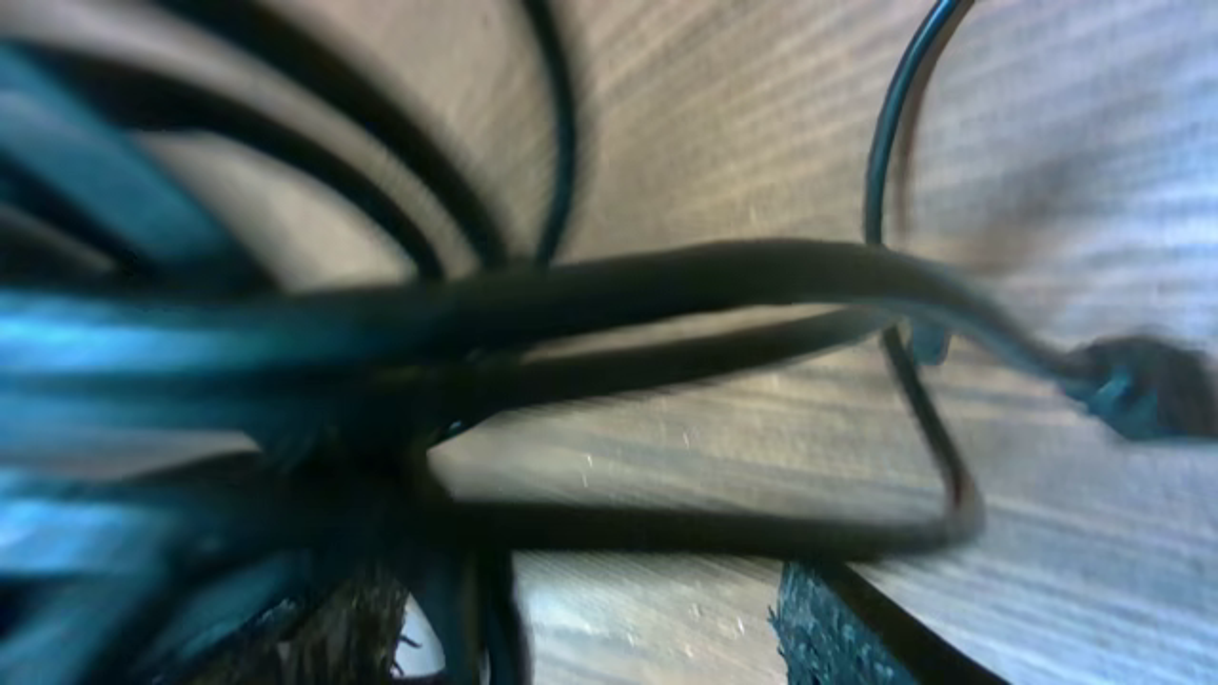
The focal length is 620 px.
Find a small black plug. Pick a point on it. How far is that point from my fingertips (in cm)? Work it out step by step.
Where the fingertips would meet: at (601, 566), depth ≈ 9.5 cm
Small black plug: at (1148, 398), depth ≈ 13.1 cm
Ahead = object depth − fingertip depth = 13.1 − 9.5 = 3.6 cm
Right of the fingertips ≈ 11.7 cm
Down from the fingertips ≈ -2.2 cm
Total distance = √(ahead² + right² + down²) = √(3.6² + 11.7² + (-2.2)²) = 12.4 cm
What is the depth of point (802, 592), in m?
0.084
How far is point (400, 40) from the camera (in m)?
0.435
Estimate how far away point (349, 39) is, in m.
0.518
